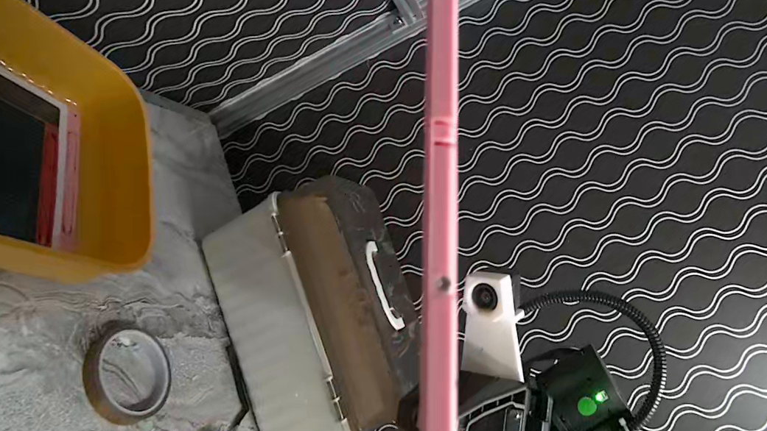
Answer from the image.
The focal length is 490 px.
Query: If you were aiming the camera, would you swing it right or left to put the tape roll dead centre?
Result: left
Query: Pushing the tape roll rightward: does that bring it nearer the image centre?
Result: yes
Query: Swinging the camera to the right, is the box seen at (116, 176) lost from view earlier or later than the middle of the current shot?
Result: earlier
